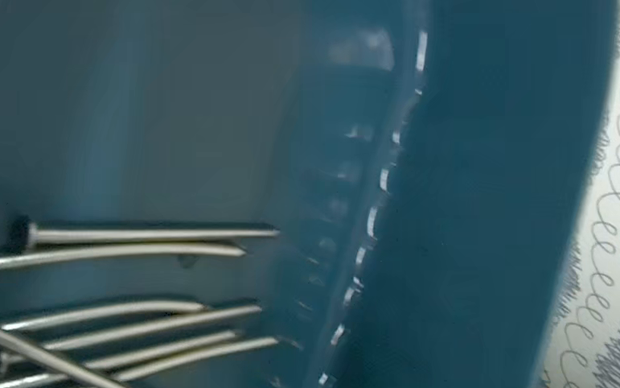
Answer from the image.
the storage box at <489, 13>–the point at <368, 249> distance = 8.3 centimetres
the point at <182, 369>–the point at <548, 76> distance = 13.6 centimetres
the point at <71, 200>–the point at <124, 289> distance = 2.6 centimetres
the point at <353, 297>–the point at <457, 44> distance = 8.8 centimetres
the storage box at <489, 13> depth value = 17.2 centimetres
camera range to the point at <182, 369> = 15.1 centimetres
